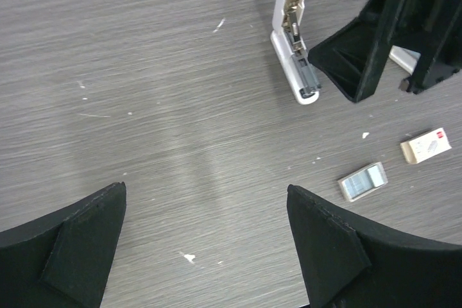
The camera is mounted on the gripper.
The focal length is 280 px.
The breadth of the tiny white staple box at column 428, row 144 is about 3.1 cm.
